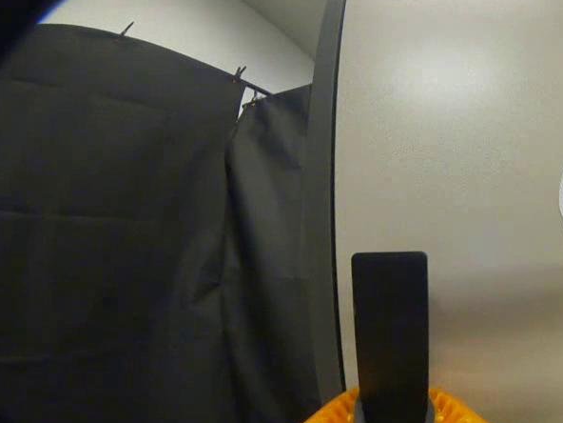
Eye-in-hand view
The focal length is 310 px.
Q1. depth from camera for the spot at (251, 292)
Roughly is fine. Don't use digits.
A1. Six hundred fifty-six millimetres.

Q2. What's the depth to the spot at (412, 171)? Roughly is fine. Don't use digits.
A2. One hundred forty-one millimetres.

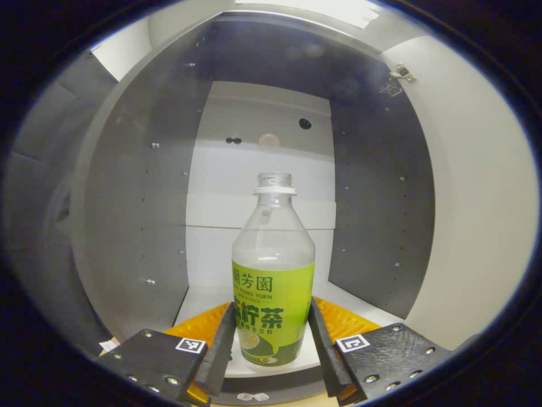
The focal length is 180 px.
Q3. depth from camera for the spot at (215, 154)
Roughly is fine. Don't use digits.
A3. Three hundred eighty-five millimetres.

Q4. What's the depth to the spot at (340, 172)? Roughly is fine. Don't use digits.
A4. Four hundred forty-two millimetres.

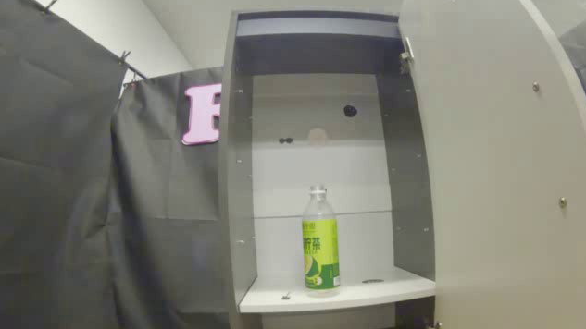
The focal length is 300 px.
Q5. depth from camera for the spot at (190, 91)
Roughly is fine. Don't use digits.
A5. One thousand three hundred seventy-nine millimetres.

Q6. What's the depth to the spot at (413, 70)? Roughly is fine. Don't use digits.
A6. Five hundred forty-one millimetres.

